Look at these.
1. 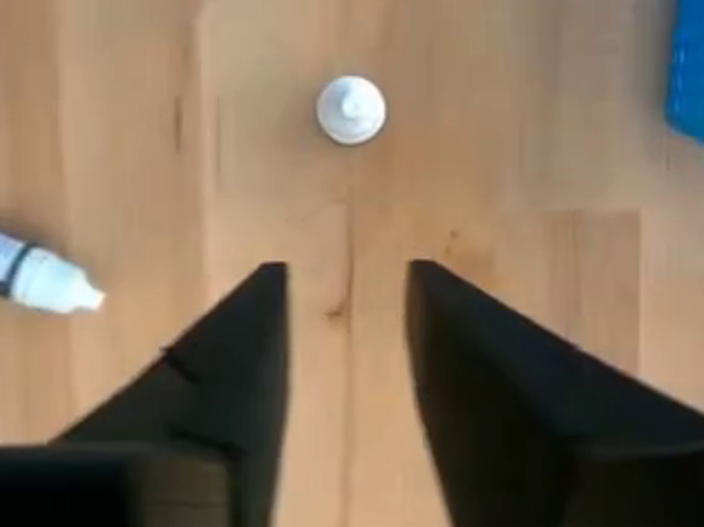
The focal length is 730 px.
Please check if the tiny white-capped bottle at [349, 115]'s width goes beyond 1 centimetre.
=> yep
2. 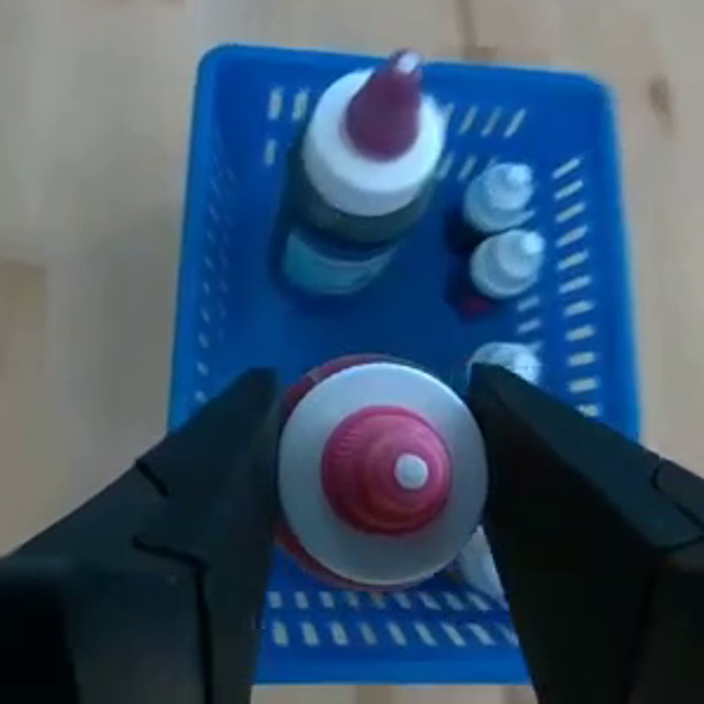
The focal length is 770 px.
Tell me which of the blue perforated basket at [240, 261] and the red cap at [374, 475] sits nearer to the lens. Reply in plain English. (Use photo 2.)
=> The nearer one is the red cap.
